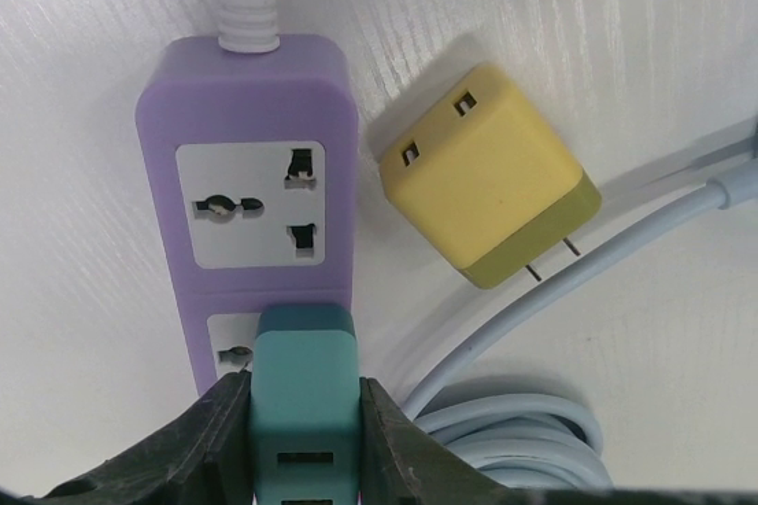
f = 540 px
**Question:** Determine if the end effector, advanced 2.6 inches along its pointing direction, would still be short of the purple power strip @ (207, 94).
Options: No | Yes
**Answer:** No

**Question:** The purple power strip @ (207, 94) right of the gripper?
Options: No | Yes
**Answer:** No

**Question:** How far apart are the fingertips and the teal plug @ (306, 423)?
Options: 2.3 inches | 1.1 inches
**Answer:** 1.1 inches

